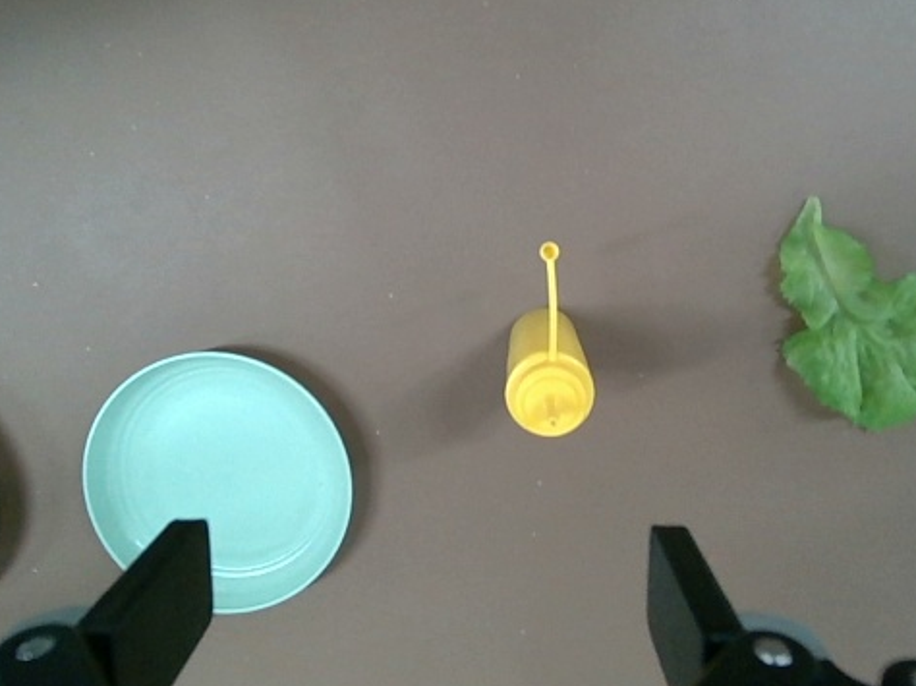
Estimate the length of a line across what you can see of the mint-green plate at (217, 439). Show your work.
True size ≈ 19.7 cm
Opposite edges: (95, 419), (342, 535)
Size in the image = √((342 − 95)² + (535 − 419)²) = 273 px
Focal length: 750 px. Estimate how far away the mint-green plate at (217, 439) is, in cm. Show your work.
Distance from the camera = focal length × true size / size in the image = 750 × 19.7 / 273 = 54.1 cm
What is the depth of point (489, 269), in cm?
53.8
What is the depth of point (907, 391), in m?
0.519
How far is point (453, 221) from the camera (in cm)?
53.5
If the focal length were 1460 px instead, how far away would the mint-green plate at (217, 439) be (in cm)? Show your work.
Distance from the camera = focal length × true size / size in the image = 1460 × 19.7 / 273 = 105.4 cm
